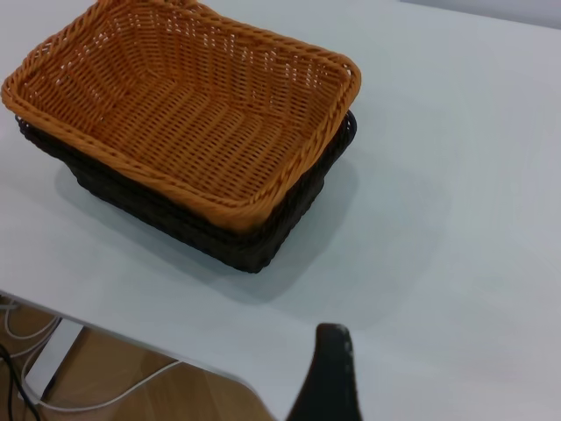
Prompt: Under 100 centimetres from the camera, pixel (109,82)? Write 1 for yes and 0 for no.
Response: 1

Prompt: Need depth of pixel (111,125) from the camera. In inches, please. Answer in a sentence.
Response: The z-distance from the camera to pixel (111,125) is 23.1 inches.

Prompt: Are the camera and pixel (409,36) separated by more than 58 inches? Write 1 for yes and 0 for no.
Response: 0

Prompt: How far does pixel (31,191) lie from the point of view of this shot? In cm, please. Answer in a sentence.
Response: Looking through the camera, pixel (31,191) is about 59.8 centimetres away.

